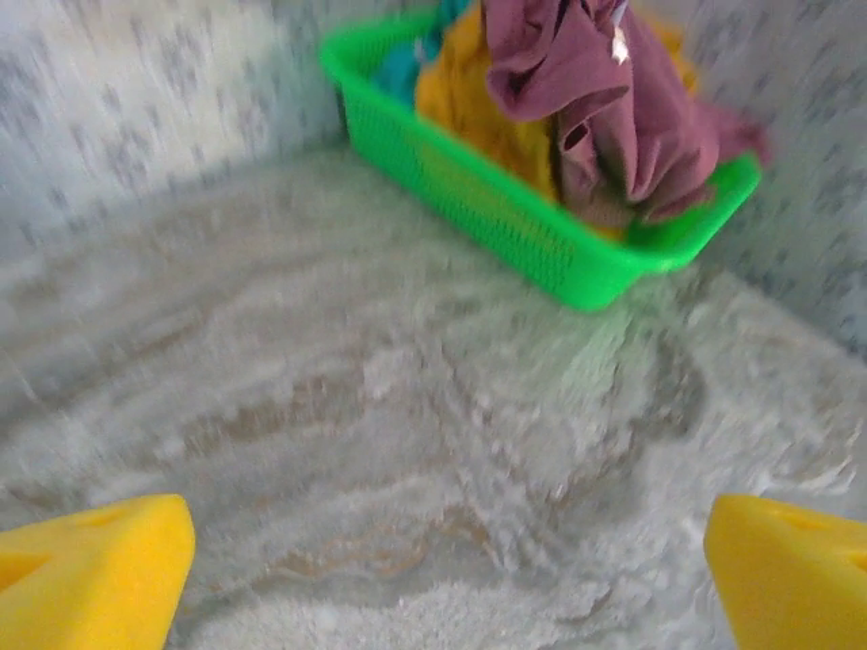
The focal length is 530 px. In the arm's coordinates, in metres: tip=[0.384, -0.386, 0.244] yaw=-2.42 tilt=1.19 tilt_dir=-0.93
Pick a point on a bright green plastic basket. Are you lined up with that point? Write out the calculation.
Bright green plastic basket: pixel (474, 190)
Where the gripper would land if it went straight down: below the picture
Error right in the picture ≈ 0.050 m
Error up in the picture ≈ 0.331 m
Picture right, in the arm's axes = (cos(yaw), sin(yaw)) = (cos(-2.42), sin(-2.42)) = (-0.751, -0.661)
Picture up, in the arm's axes = (-sin(yaw), cos(yaw)) = (0.661, -0.751)
Move = error right × picture right + error up × picture up = 0.050 × (-0.751, -0.661) + 0.331 × (0.661, -0.751) = (0.181, -0.282) m
New position = tip + move = (0.384, -0.386) + (0.181, -0.282) = (0.565, -0.668) m
Length of the move = √(0.181² + (-0.282)²) = 0.335 m
Lined up (within 0.02 m)? 0.335 ≥ 0.02, so no
